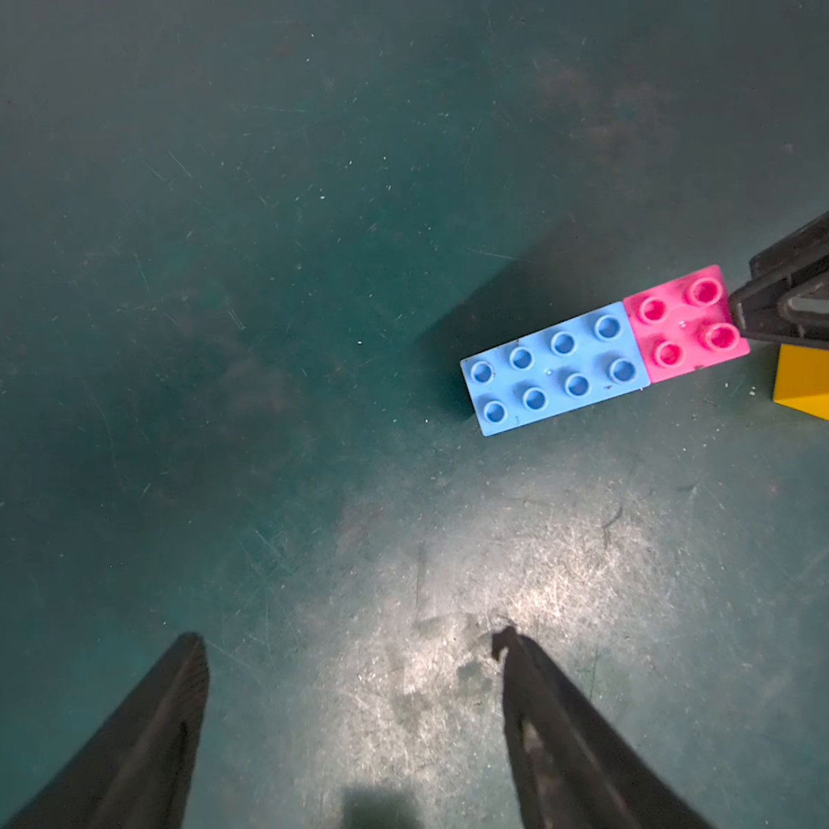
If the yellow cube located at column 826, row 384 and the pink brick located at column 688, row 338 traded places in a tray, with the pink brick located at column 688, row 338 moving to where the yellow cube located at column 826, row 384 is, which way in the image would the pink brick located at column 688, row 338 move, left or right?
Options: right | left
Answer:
right
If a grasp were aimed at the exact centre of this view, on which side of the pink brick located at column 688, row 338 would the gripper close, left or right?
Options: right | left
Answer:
left
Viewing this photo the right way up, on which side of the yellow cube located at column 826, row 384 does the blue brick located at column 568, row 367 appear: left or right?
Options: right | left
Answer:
left
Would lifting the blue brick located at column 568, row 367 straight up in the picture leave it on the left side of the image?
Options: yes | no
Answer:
no
